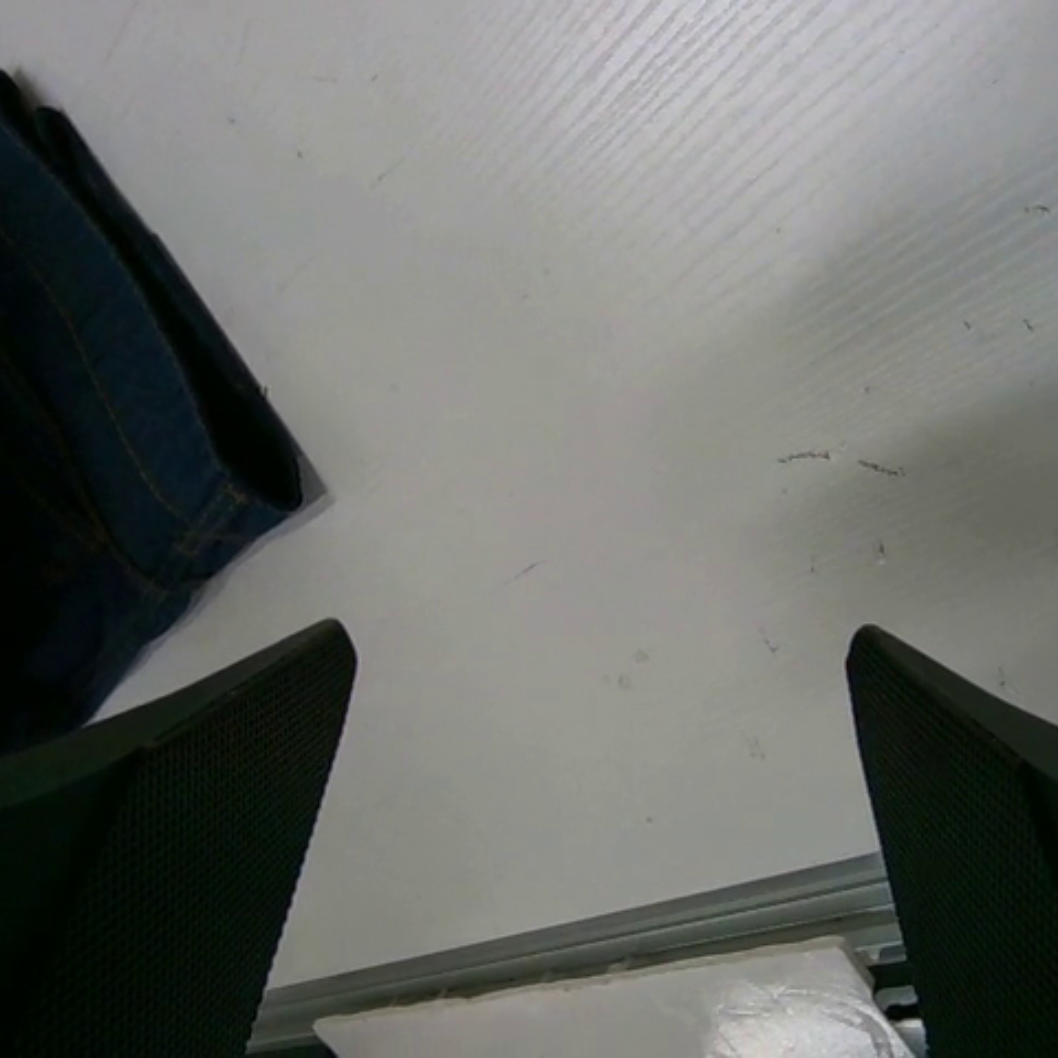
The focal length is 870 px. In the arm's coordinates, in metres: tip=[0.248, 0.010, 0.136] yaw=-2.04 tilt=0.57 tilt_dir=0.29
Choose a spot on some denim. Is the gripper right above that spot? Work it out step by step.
Denim: at (111, 452)
Where the gripper would land: (793, 413)
Offset right in the picture ≈ -0.286 m
Offset up in the picture ≈ -0.053 m
Picture right, in the arm's axes = (cos(yaw), sin(yaw)) = (cos(-2.04), sin(-2.04)) = (-0.452, -0.892)
Picture up, in the arm's axes = (-sin(yaw), cos(yaw)) = (0.892, -0.452)
Move = offset right × picture right + offset up × picture up = -0.286 × (-0.452, -0.892) + (-0.053) × (0.892, -0.452) = (0.082, 0.279) m
New position = tip + move = (0.248, 0.010) + (0.082, 0.279) = (0.330, 0.289) m
Length of the move = √(0.082² + 0.279²) = 0.291 m
Lined up (within 0.02 m)? 0.291 ≥ 0.02, so no
